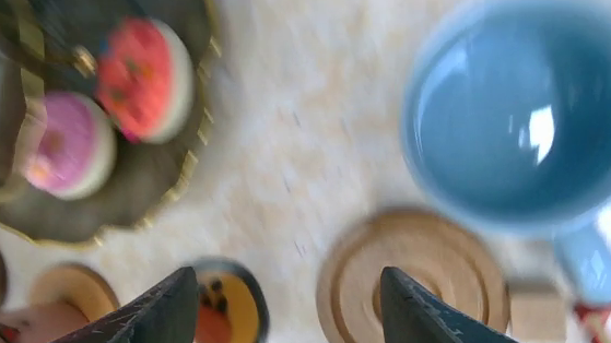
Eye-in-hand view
Prompt: Fingers closer to the round brown coaster at (70, 283) or the large light blue mug at (530, 125)?
Response: The large light blue mug

Prompt: Quick one: depth of the small wooden block at (537, 302)? A rough figure will do.
Response: Roughly 238 mm

Prompt: Which way must you shift to be aligned with the small wooden block at (537, 302): left or right?
Response: Right

Prompt: Give the lateral move that would center the gripper on the smiley-face coaster at (231, 291). A rough figure will do.
Response: Left: 43 mm

Prompt: find the forward offset of the smiley-face coaster at (231, 291) from the fingertips along the approach axis
A rough figure will do.
Response: Roughly 85 mm

